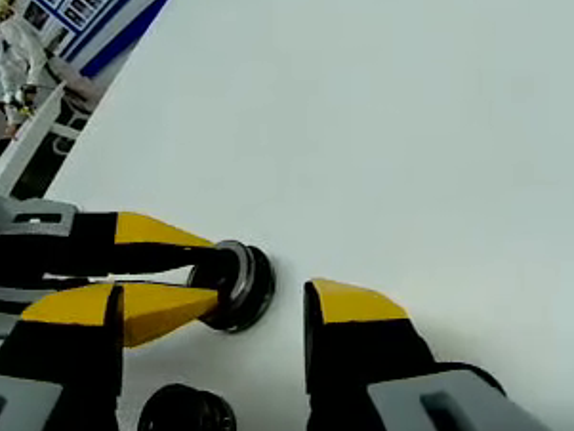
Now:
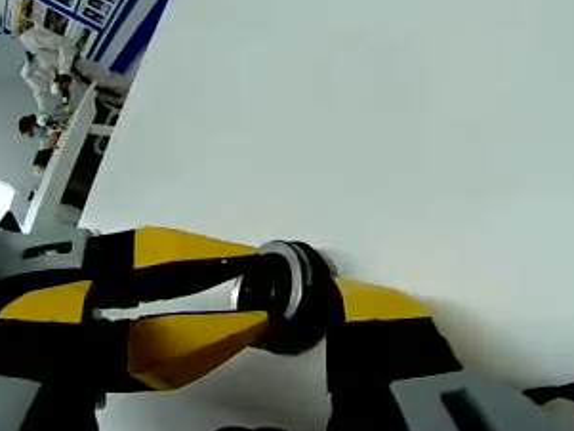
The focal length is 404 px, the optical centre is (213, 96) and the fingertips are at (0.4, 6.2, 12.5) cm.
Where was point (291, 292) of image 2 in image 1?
[236, 281]
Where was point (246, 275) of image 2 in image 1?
[201, 264]
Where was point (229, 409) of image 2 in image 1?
[177, 369]
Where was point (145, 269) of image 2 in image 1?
[123, 245]
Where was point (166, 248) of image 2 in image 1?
[142, 231]
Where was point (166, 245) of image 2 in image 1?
[142, 228]
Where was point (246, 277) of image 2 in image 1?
[201, 266]
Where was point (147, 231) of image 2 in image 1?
[127, 215]
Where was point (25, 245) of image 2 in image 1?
[18, 210]
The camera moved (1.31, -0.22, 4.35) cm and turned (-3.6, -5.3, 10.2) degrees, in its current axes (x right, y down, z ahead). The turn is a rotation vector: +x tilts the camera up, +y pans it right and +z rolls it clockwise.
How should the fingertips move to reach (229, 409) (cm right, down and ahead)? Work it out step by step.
Same point in image 1: (177, 369)
Lens distortion: too large to triangulate
Depth by eye: about 13.4 cm
Right of the camera: about 0.7 cm
Down from the camera: about 13.3 cm
From the fingertips = (right, down, depth) - fingertips = (0.7, 13.3, 13.4) - (0.4, 6.2, 12.5) = (0.3, 7.1, 0.9) cm
Between the fingers? no
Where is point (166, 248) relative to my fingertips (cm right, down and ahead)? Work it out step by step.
Same point in image 1: (142, 231)
Lens distortion: small
Without the rotation = (142, 231) rotated by (3.6, 5.3, -10.2) degrees = (203, 209)
Parallax in y = 209 - 248 = -39 px
Pixels from centre = 209 - 96 = 113 px
Depth = (focal length * move down - pixels from centre * move ahead) / parallax = (404 * (-0.22) - 113 * 4.35) / (-39) = (-88.88 - 491.55) / (-39) = -580.43 / (-39) = 14.9 cm
Right of the camera: about -1.8 cm
Down from the camera: about 6.0 cm
From the fingertips = (right, down, depth) - fingertips = (-1.8, 6.0, 14.9) - (0.4, 6.2, 12.5) = (-2.2, -0.2, 2.4) cm
Between the fingers? no
